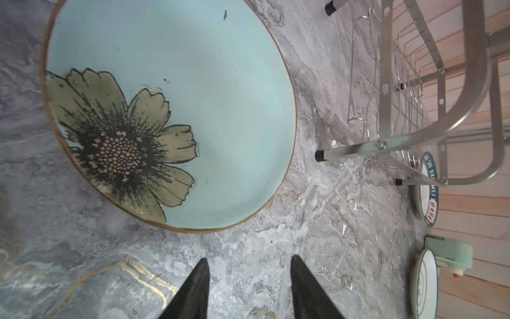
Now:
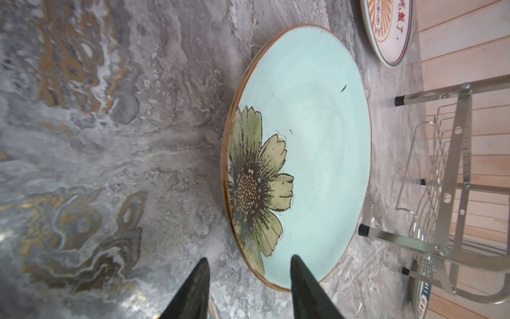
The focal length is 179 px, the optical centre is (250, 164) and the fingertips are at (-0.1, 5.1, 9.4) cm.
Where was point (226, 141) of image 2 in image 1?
[48, 109]
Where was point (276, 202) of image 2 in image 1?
[174, 155]
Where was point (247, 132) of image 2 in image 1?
[94, 95]
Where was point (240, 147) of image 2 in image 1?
[87, 112]
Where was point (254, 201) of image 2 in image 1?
[139, 161]
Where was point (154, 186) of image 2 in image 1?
[11, 178]
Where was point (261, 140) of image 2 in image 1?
[124, 99]
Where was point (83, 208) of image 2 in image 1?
out of view
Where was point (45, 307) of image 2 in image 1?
out of view
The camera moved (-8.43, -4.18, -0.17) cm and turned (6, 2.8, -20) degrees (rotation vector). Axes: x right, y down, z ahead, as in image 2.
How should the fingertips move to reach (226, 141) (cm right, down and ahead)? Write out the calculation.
Same point in image 1: (48, 109)
Lens distortion: small
Corrected for the turn = (48, 109) rotated by (-6, -2.8, 20) degrees = (66, 59)
Disparity in x = 66 − 226 = -160 px
Pixels from centre = 66 − 250 = -184 px
Depth = (focal length × move right − pixels from centre × move ahead) ÷ disparity = (179 × (-8.43) − (-184) × (-0.17)) ÷ (-160) = (-1508.97 − 31.28) ÷ (-160) = -1540.25 ÷ (-160) = 9.6 cm
Right of the camera = (x − centre x) × depth ÷ focal length = (226 − 250) × 9.6 ÷ 179 = -1.3 cm
Down from the camera = (y − centre y) × depth ÷ focal length = (141 − 164) × 9.6 ÷ 179 = -1.2 cm
Offset = (right, down, depth) − fingertips = (-1.3, -1.2, 9.6) − (-0.1, 5.1, 9.4) = (-1.2, -6.3, 0.2) cm
Between the fingers? no
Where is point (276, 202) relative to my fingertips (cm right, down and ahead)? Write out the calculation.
Same point in image 1: (174, 155)
Lens distortion: small
Corrected for the turn = (174, 155) rotated by (-6, -2.8, 20) degrees = (169, 146)
Disparity in x = 169 − 276 = -107 px
Pixels from centre = 169 − 250 = -81 px
Depth = (focal length × move right − pixels from centre × move ahead) ÷ disparity = (179 × (-8.43) − (-81) × (-0.17)) ÷ (-107) = (-1508.97 − 13.77) ÷ (-107) = -1522.74 ÷ (-107) = 14.2 cm
Right of the camera ≈ 2.1 cm
Down from the camera ≈ 2.8 cm
Offset = (right, down, depth) − fingertips = (2.1, 2.8, 14.2) − (-0.1, 5.1, 9.4) = (2.2, -2.3, 4.8) cm
Between the fingers? no
